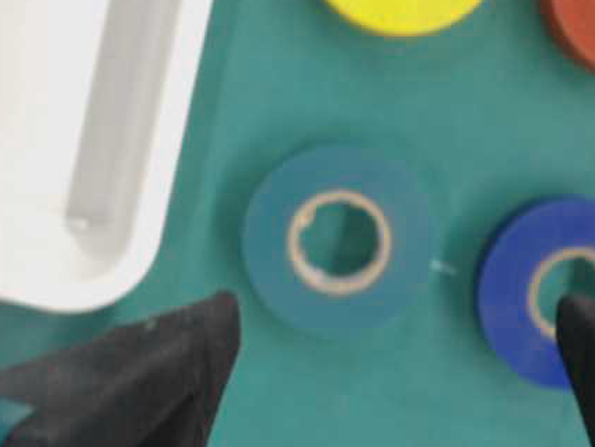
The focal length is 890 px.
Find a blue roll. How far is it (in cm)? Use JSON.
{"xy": [326, 304], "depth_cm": 33.6}
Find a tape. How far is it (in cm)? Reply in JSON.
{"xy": [392, 2], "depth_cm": 32.0}
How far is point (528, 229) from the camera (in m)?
0.340
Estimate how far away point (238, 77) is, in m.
0.336
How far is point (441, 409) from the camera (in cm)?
36.5
